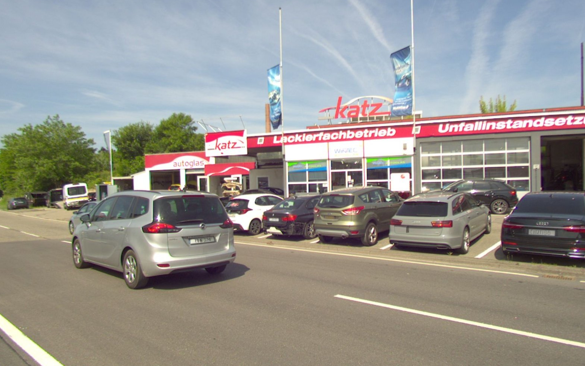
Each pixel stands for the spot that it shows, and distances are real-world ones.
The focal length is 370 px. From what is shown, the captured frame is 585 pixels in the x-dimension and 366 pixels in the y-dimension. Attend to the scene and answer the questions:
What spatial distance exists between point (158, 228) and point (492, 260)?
6.73m

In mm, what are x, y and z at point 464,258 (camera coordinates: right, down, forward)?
(3836, 1638, 8286)

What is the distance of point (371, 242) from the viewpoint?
10.9 meters

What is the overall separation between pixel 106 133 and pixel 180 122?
1035 cm

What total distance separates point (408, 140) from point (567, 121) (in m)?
7.38

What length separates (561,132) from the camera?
1833cm

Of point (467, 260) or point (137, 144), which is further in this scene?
point (137, 144)

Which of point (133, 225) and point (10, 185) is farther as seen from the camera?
point (10, 185)

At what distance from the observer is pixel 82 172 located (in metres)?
57.7

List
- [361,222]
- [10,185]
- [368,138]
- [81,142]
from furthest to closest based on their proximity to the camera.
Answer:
1. [10,185]
2. [81,142]
3. [368,138]
4. [361,222]

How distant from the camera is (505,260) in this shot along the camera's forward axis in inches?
312

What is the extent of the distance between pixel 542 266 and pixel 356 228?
4.51 m

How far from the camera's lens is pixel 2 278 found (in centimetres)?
715

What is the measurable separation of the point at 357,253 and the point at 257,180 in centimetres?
2157

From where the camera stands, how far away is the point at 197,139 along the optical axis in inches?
1913

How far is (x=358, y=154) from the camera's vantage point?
2139 centimetres

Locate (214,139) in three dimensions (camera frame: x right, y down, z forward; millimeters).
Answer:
(-5089, -2717, 24361)

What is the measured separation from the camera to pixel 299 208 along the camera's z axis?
498 inches

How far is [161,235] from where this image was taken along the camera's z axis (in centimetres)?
545

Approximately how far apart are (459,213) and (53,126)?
194 feet

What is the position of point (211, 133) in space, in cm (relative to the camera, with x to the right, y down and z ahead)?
(-526, -310, 2438)

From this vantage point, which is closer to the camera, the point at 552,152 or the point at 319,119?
the point at 319,119

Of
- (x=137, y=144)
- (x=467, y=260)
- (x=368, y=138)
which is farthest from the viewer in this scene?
(x=137, y=144)
